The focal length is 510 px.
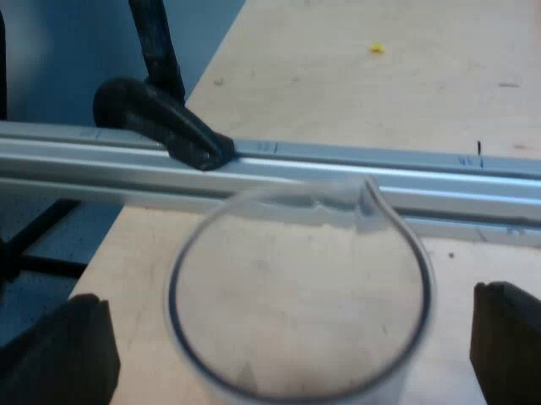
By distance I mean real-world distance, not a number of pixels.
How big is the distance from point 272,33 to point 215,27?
74.2cm

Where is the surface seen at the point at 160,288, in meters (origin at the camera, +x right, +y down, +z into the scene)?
(-0.055, 0.034, 0.240)

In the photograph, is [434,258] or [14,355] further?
[434,258]

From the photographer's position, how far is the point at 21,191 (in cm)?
29.1

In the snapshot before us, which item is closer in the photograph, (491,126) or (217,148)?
(217,148)

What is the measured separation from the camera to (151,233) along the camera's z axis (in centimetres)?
26.4

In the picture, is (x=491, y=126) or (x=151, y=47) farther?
(x=151, y=47)

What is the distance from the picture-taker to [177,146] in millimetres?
257

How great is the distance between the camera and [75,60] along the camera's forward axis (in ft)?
4.12

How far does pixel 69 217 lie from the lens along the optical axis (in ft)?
4.37

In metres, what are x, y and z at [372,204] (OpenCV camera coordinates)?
(0.045, -0.005, 0.244)

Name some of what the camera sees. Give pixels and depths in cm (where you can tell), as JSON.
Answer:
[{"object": "clear measuring glass", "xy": [296, 295]}, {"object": "aluminium rail", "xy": [254, 169], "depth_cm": 25.5}, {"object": "black clamp", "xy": [169, 118], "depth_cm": 25.3}]

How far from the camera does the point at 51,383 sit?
0.283 feet

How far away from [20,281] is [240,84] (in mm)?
1051

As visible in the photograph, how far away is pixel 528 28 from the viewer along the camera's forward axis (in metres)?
0.38

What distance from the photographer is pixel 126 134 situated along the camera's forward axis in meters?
0.28

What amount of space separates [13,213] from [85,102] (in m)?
0.34

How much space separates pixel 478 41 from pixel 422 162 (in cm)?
17.9
